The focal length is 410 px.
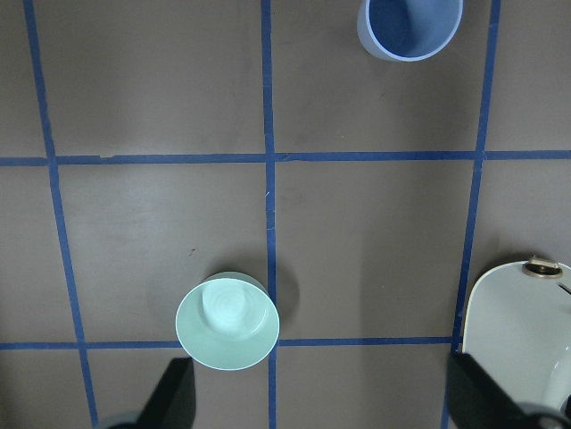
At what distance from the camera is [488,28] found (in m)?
0.429

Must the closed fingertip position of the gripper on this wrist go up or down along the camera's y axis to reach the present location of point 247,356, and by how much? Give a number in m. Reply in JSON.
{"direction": "down", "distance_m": 0.111}

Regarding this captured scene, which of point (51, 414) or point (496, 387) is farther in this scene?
point (51, 414)

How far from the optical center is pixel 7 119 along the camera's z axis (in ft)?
1.481

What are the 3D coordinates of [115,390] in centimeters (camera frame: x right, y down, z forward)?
(-22.8, 23.1, 55.0)

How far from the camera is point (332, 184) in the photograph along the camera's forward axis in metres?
0.475

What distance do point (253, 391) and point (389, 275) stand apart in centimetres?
23.8

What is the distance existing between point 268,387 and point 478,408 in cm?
47.0

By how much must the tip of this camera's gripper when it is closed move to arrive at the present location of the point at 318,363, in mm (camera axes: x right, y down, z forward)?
(29, 135, 382)

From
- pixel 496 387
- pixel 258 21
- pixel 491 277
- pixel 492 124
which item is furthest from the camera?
pixel 491 277

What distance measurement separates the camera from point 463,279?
0.510 metres

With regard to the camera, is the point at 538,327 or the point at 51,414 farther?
the point at 51,414

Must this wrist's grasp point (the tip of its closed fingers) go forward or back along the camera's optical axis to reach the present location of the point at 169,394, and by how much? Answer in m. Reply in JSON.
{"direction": "back", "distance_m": 0.041}

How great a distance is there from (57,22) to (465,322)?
0.572 meters

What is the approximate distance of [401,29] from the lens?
0.426 m

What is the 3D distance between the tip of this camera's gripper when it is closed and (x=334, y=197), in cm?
33.1

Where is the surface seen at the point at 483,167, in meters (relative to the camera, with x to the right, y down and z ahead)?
(0.224, -0.055, 0.471)

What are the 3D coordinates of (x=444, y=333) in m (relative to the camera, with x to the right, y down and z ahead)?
(0.203, 0.151, 0.531)

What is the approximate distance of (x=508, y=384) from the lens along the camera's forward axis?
53.3cm

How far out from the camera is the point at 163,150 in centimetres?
46.2

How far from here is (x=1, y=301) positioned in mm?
510

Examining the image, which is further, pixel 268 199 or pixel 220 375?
pixel 220 375

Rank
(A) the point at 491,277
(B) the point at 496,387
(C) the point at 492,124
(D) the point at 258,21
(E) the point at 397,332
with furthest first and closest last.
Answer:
(E) the point at 397,332
(A) the point at 491,277
(C) the point at 492,124
(D) the point at 258,21
(B) the point at 496,387

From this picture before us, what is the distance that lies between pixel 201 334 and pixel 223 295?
0.054 m

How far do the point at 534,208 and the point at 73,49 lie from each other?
543 mm

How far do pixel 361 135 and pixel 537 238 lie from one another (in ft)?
0.819

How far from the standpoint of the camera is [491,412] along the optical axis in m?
0.114
